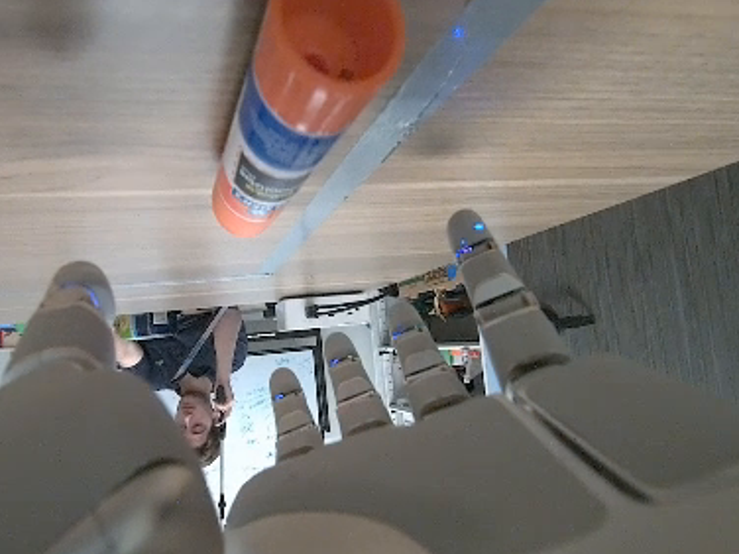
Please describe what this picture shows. The picture shows an upside-down view past the grey fingers of a robotic hand towards an orange glue stick on a wooden surface, with a person and a whiteboard in the background.
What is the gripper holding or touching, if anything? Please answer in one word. Nothing
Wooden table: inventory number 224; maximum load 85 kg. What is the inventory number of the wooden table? The inventory number of the wooden table is 224.
I want to know how far the blue label at 285,140 is from the camera. In inches, please. Number only. 4.1
Any idea how far point 439,28 is from point 211,370? In inches, please. Number only. 67.2
